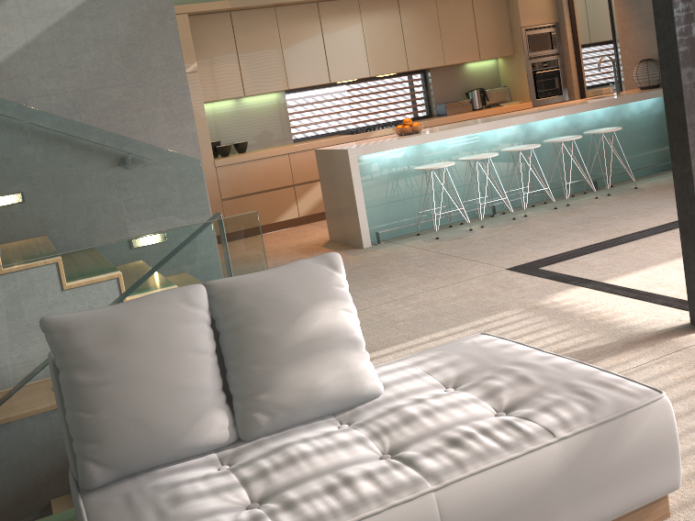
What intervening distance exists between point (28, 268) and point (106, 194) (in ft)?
7.19

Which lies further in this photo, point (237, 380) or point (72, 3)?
point (72, 3)

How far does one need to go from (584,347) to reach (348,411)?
1724 mm

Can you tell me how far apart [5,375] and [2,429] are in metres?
0.19

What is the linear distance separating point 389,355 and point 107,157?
7.08 feet

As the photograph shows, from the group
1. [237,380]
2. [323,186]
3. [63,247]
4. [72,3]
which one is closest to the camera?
[237,380]

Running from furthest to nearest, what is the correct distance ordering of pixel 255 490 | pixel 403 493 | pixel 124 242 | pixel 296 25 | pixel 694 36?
pixel 296 25
pixel 694 36
pixel 124 242
pixel 255 490
pixel 403 493

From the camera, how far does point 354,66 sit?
30.9 feet

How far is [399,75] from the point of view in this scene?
10.2 m

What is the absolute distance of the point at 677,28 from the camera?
360 cm

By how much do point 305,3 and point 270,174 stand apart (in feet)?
6.71

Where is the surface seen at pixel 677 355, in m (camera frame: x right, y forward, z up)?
(1.47, 3.65, -0.42)

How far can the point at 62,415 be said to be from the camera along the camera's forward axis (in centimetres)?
248

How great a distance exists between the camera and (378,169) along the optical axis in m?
7.40

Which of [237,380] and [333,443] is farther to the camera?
[237,380]

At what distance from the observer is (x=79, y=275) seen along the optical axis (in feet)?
9.79

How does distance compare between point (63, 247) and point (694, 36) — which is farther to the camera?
point (63, 247)

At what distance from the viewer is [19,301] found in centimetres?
292

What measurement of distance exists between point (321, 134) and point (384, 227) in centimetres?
280

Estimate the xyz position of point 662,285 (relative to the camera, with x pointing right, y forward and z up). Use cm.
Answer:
(185, 476, -15)

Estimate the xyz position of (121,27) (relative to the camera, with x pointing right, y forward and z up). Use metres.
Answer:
(-1.75, 6.19, 1.81)

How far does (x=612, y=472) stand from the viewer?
2267 millimetres

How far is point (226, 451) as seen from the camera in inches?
98.7
